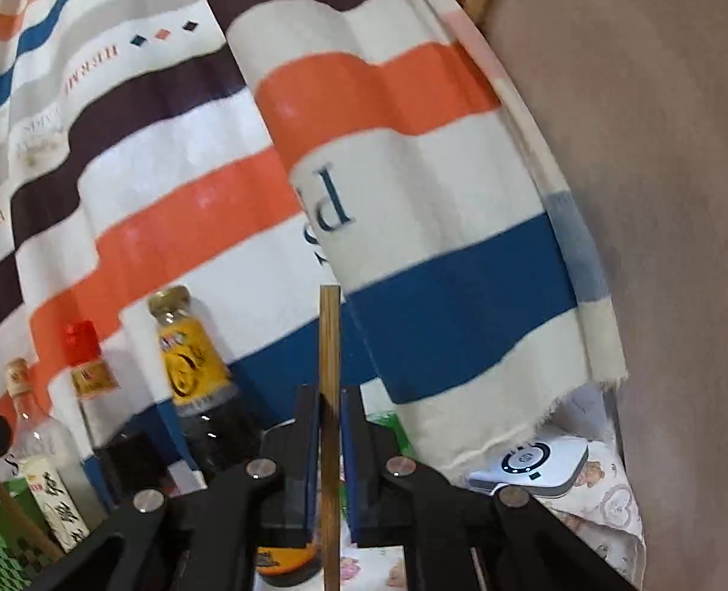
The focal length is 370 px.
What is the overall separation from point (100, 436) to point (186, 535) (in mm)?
257

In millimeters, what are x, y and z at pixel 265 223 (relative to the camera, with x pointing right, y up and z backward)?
(-76, 56, -273)

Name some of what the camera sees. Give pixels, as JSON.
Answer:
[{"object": "board panel", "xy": [661, 196]}]

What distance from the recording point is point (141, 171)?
0.244m

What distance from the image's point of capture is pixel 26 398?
227 millimetres

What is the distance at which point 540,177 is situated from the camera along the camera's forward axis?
0.660 ft

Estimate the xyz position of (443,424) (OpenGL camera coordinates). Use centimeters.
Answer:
(4.2, -6.6, -18.0)

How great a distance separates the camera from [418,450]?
188 millimetres

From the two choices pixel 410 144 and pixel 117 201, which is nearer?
pixel 410 144

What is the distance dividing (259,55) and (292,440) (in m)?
0.221

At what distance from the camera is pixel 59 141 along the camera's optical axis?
0.263m

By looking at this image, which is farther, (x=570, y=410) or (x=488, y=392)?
(x=570, y=410)

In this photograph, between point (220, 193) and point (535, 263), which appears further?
point (220, 193)

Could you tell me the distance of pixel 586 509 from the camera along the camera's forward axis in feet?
0.661

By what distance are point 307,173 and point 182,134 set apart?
15.1 centimetres

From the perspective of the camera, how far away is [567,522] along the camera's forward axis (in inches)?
8.33

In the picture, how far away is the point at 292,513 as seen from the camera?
0.224ft

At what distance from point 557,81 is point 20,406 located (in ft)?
1.629
